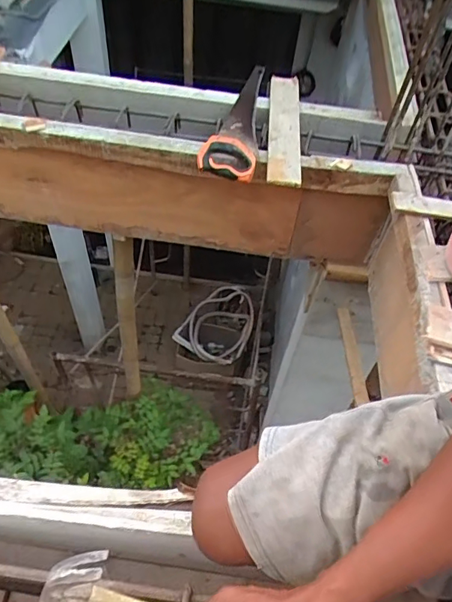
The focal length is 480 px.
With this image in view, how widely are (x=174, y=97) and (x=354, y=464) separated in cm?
105.3

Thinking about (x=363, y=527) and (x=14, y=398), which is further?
(x=14, y=398)

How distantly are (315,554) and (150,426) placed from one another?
1905 mm

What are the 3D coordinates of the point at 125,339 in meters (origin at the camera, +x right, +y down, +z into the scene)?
(-0.424, 0.161, 2.020)

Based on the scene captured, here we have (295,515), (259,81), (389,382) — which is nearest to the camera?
(295,515)

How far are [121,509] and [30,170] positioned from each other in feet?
2.95

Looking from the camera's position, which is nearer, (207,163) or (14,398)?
(207,163)

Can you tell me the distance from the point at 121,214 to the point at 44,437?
3.271ft

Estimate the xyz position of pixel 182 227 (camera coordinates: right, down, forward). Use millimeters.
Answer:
(-123, -207, 1348)

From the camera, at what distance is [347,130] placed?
1.27 m

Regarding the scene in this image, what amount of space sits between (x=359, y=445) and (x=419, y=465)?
0.200 feet

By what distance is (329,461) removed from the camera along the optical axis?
49.5 cm

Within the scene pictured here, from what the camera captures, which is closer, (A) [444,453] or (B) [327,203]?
(A) [444,453]

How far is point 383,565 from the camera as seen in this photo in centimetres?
41.7

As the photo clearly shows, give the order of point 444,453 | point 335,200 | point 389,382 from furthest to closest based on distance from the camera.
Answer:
1. point 335,200
2. point 389,382
3. point 444,453

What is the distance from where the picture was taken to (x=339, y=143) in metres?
1.26

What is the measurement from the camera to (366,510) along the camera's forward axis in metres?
0.47

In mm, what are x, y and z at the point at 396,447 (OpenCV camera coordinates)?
(165, 142, 464)

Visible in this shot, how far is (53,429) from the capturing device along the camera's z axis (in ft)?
6.04

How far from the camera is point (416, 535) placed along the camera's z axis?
1.366ft

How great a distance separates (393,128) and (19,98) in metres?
0.93

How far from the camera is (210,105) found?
125.3cm

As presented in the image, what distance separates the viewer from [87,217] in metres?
1.35
